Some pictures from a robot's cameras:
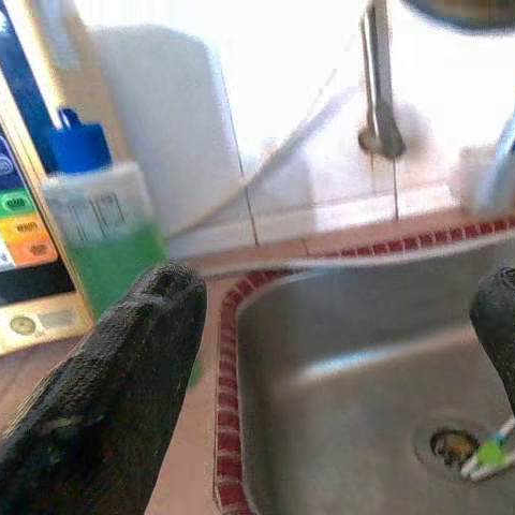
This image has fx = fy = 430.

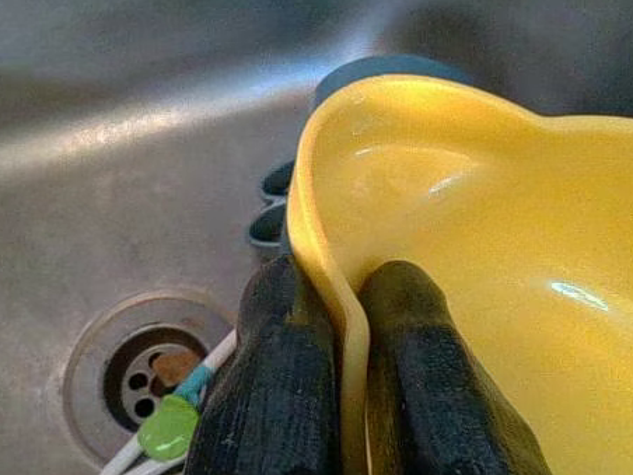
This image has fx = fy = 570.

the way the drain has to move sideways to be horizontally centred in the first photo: left.
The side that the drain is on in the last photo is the left.
